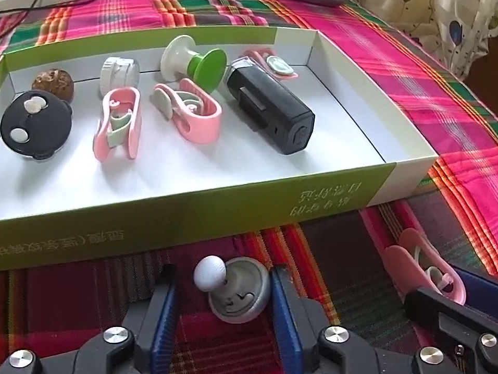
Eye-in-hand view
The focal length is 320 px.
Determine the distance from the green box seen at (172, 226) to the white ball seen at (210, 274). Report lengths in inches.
1 inch
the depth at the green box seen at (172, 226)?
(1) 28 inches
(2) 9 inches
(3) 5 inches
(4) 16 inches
(3) 5 inches
